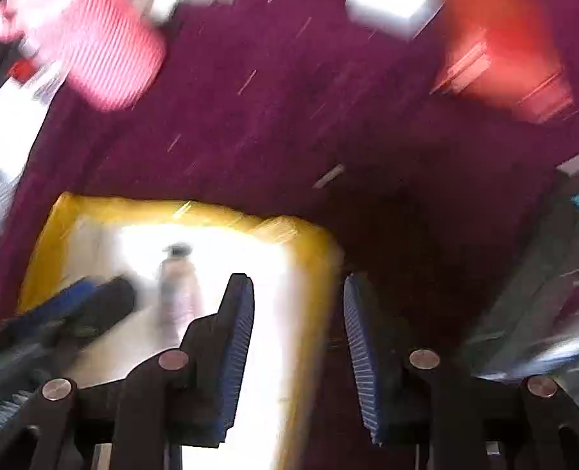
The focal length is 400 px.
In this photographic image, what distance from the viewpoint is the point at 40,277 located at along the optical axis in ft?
0.747

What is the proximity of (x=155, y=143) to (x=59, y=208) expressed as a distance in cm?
9.0

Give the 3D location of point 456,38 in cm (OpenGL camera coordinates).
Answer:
(9.9, 11.3, -19.7)

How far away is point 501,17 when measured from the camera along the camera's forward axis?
0.199m

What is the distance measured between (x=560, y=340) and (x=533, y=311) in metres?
0.023

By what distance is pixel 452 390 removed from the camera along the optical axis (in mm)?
70

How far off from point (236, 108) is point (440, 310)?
7.56 inches

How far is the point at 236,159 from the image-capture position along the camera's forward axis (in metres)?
0.257

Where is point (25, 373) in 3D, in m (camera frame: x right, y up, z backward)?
(-0.086, -0.048, -0.103)

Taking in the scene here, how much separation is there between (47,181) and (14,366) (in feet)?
0.876

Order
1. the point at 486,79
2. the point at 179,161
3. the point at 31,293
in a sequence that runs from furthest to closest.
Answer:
1. the point at 179,161
2. the point at 31,293
3. the point at 486,79

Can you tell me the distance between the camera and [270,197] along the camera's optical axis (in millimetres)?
241

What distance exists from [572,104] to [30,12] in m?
0.379

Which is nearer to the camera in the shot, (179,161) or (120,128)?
(179,161)

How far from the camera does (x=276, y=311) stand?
205 millimetres

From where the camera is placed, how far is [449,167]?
21.2cm

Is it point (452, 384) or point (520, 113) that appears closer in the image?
point (452, 384)

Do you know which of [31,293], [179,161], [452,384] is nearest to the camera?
[452,384]

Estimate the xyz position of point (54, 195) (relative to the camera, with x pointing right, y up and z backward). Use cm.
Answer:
(-20.7, 2.8, -30.3)

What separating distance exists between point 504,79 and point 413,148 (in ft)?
0.228

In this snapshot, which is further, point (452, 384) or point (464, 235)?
point (464, 235)

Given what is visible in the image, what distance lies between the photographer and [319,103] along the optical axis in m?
0.252

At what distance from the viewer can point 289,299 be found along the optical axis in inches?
8.07
